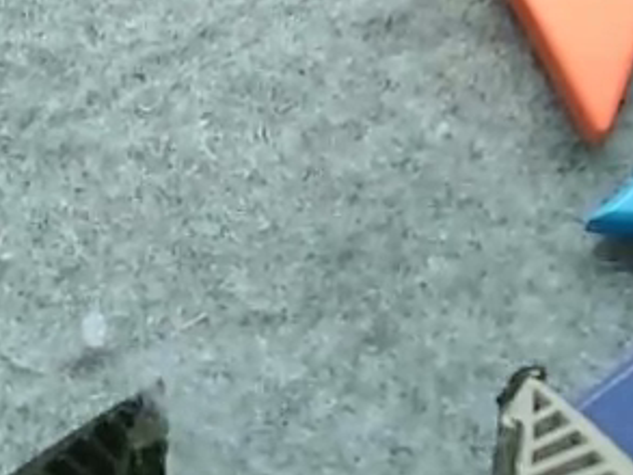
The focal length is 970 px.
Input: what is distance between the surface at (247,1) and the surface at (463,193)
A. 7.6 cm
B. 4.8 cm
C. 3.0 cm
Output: B
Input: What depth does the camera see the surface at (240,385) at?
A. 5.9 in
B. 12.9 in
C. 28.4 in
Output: A
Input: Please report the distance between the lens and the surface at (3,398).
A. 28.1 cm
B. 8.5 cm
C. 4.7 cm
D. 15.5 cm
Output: D
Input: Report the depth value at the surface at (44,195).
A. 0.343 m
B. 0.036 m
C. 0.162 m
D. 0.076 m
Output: C
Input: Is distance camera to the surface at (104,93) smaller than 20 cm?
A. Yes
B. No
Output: A
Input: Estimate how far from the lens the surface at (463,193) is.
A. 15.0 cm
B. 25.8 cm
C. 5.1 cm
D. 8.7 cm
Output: A
